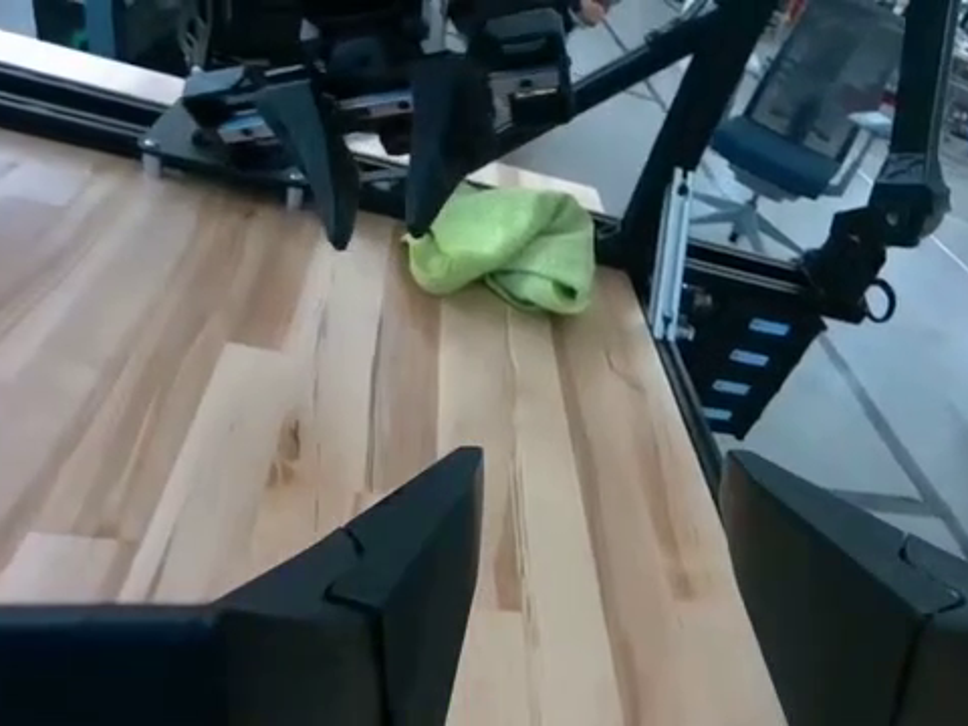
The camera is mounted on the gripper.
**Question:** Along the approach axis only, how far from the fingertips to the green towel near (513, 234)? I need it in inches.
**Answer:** 16.0

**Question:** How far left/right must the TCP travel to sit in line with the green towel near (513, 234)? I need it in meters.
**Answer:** left by 0.044

